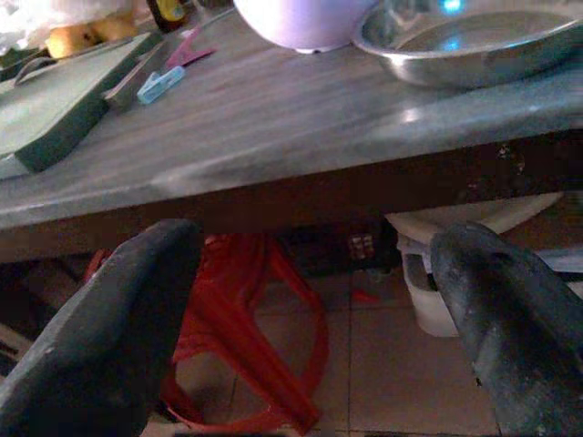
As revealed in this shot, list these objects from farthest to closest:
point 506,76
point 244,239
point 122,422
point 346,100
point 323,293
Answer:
point 323,293 > point 244,239 > point 346,100 > point 506,76 > point 122,422

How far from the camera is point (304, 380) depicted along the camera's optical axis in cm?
77.3

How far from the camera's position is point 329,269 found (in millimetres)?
937

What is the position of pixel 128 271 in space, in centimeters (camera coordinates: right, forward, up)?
(-3.2, 6.8, -1.0)

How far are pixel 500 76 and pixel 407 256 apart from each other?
1.902 feet

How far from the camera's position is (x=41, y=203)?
258 millimetres

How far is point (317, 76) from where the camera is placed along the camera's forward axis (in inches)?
10.48

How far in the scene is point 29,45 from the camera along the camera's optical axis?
51.6cm

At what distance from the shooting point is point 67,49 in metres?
0.502

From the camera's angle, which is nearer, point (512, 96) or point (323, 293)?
point (512, 96)

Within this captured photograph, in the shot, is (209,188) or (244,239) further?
(244,239)

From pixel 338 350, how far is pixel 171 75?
0.697m

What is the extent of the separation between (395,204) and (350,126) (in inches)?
2.28

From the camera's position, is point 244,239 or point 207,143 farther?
point 244,239

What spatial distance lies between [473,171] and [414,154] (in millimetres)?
36

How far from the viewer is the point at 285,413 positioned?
717 mm

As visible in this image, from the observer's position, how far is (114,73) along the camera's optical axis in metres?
0.378

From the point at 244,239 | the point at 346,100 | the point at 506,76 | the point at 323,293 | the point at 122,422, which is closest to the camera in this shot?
the point at 122,422

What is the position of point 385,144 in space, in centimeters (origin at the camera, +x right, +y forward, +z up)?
(4.7, 19.8, 4.1)

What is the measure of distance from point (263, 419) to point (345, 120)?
28.28 inches

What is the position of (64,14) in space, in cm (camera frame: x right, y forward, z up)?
(-30.7, 47.5, 27.0)

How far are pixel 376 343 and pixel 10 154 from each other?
0.760 metres

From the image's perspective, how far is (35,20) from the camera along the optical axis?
19.07 inches
